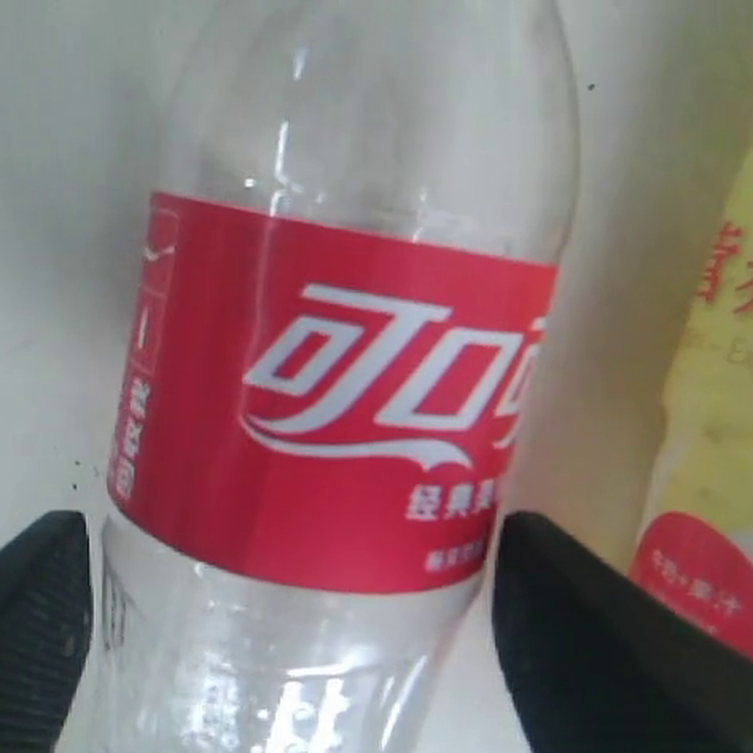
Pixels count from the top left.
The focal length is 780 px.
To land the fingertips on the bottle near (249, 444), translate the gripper 1 cm to the left, 3 cm up and 1 cm back.
